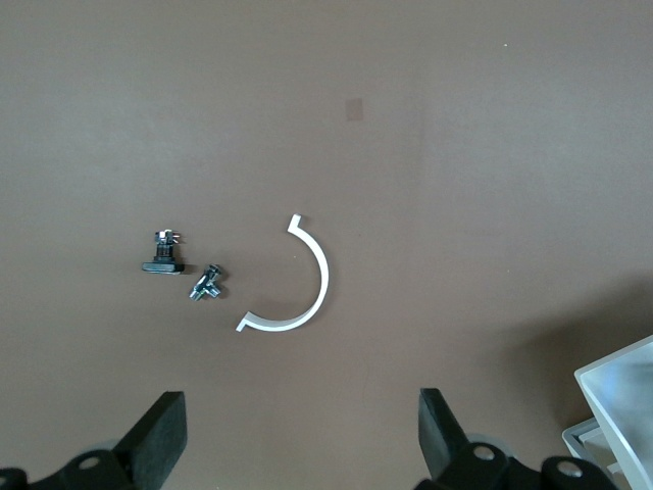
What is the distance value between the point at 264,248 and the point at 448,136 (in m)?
0.307

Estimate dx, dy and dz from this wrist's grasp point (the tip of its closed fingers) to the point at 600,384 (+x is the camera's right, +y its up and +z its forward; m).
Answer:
(0.282, -0.073, 0.229)

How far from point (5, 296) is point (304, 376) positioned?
50.4 cm

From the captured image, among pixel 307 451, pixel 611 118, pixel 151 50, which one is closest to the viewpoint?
pixel 611 118

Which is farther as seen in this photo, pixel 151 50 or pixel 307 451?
pixel 307 451

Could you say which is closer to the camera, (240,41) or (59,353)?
(240,41)

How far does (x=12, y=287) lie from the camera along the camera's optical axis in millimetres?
635

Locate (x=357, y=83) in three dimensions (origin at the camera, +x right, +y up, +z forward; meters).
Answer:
(0.039, 0.230, 0.545)

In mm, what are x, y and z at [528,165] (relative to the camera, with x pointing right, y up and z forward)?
(273, 115, 542)

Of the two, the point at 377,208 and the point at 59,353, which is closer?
the point at 377,208

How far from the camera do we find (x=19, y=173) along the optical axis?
60.6 cm

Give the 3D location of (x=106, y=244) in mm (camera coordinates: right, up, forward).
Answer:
(-347, 8, 611)

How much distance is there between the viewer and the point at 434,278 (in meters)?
0.575

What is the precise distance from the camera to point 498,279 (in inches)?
22.35

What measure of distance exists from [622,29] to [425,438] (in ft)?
2.017

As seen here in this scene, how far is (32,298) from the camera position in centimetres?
63.5

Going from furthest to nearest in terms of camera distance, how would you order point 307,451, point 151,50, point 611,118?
point 307,451, point 151,50, point 611,118

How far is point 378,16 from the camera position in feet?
1.740

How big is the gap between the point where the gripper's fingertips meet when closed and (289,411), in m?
0.504

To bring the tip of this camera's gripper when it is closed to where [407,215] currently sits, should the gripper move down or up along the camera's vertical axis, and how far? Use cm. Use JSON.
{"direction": "up", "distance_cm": 11.0}

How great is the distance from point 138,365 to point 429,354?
1.517 ft

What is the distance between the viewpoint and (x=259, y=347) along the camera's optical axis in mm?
614

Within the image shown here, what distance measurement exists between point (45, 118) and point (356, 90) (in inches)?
18.42

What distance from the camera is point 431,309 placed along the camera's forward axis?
1.911 ft

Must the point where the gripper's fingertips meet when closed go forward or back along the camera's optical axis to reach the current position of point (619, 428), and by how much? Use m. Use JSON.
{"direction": "forward", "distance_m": 0.226}

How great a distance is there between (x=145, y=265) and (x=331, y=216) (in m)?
0.289

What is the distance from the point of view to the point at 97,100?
57.9 centimetres
